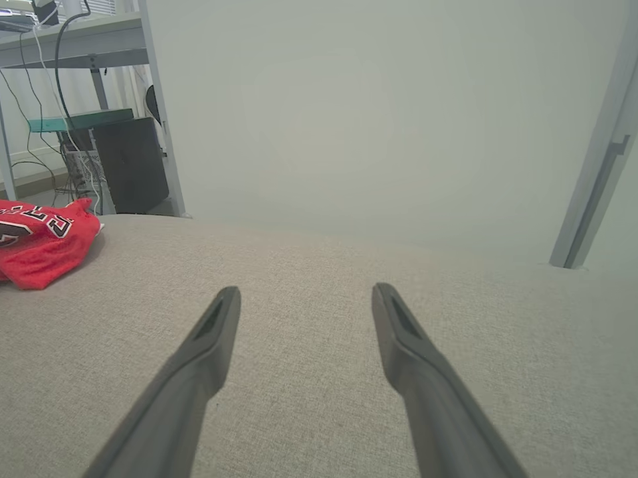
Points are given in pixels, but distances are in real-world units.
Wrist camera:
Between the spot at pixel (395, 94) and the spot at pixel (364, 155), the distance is 0.134 m.
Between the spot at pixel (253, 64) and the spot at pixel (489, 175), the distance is 0.571 m.
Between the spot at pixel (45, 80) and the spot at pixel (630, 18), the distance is 3.289 m.
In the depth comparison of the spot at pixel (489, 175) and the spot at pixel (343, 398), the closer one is the spot at pixel (343, 398).
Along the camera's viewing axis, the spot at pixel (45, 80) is 2.420 m out.
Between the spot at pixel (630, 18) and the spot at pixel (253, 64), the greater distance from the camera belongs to the spot at pixel (253, 64).
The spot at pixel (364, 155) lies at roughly 0.769 m from the camera.
